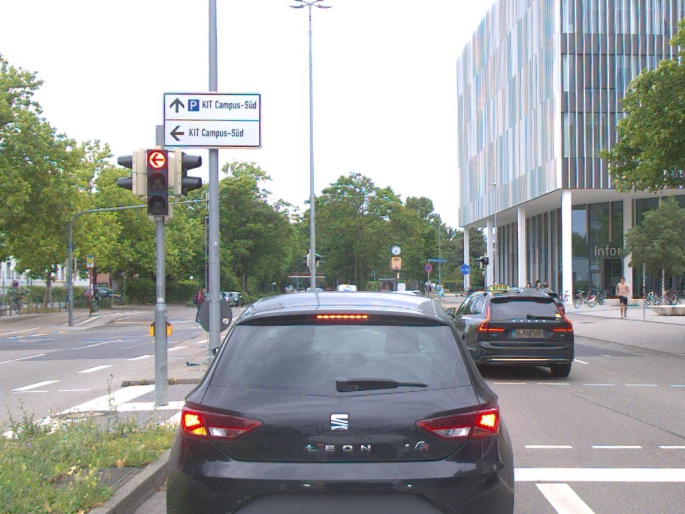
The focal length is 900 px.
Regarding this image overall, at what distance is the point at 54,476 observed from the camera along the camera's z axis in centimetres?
636

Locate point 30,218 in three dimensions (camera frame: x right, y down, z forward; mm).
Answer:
(-15645, -1812, 46439)

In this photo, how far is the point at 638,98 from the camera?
21.6m

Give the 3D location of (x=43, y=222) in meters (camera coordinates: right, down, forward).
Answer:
(-15.70, -1.71, 48.60)

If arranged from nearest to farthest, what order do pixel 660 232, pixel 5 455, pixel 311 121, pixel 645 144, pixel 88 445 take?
pixel 5 455, pixel 88 445, pixel 645 144, pixel 311 121, pixel 660 232

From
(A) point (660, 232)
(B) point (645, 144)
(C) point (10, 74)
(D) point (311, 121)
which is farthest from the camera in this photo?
(A) point (660, 232)

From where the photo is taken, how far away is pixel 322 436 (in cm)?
397

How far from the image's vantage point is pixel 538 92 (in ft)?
234

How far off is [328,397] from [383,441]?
33 centimetres

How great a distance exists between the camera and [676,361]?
1909cm

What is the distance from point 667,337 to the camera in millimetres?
26785

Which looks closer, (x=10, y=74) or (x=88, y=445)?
(x=88, y=445)

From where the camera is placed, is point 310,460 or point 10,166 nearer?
point 310,460

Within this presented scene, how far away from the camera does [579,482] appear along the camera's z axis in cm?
683

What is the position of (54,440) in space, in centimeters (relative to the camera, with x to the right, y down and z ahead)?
(-247, 150, 788)

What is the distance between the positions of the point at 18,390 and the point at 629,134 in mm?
17007

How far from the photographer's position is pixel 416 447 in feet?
13.1

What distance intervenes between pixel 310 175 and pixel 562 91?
99.9ft

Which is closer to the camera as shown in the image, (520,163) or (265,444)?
(265,444)

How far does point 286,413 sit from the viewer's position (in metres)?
4.06

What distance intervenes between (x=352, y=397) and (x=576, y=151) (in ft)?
211

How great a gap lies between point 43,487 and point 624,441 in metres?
5.53

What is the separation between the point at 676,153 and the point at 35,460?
735 inches
